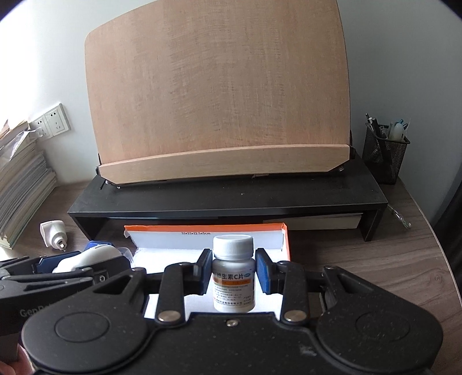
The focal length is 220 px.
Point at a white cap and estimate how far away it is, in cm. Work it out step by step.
Pixel: (228, 246)
Edges: (213, 247), (253, 247)
Apparent size = 253 - 213 = 40 px
Real size ≈ 2.5 cm
Distance from the camera = focal length · real size / apparent size = 220 · 2.5 / 40 = 13.8 cm
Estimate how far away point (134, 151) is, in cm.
29.9
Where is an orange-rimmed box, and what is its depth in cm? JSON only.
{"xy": [162, 245], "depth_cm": 30.1}
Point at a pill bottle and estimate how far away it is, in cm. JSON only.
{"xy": [233, 266], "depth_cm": 12.5}
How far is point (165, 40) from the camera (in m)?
0.218
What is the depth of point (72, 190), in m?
0.508
